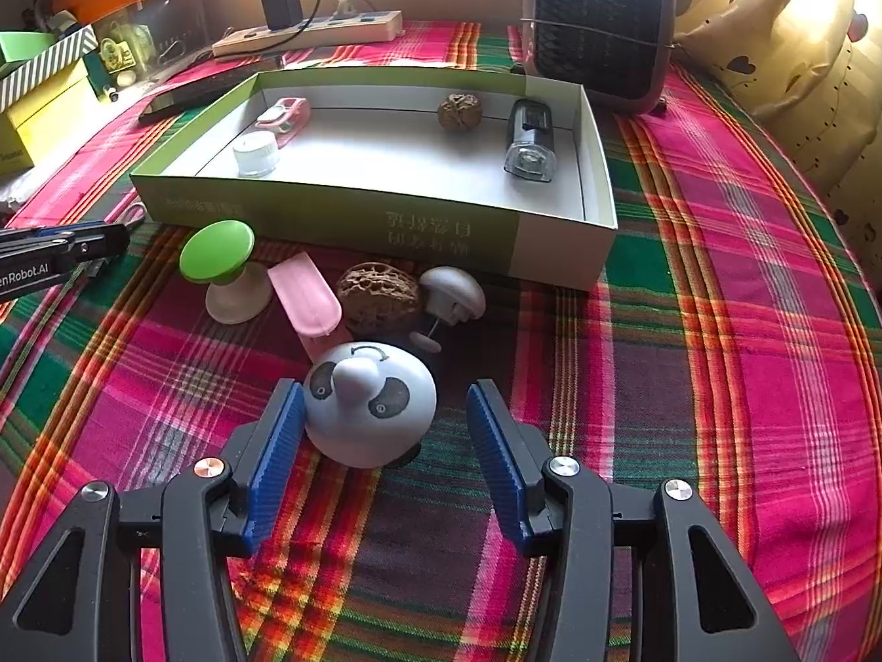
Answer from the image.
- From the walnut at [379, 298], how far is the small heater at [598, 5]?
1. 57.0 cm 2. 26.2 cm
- 2
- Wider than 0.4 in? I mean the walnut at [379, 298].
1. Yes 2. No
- 1
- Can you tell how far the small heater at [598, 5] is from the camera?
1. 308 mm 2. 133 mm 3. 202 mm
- 3
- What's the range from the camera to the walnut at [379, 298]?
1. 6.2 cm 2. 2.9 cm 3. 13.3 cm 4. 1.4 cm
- 3
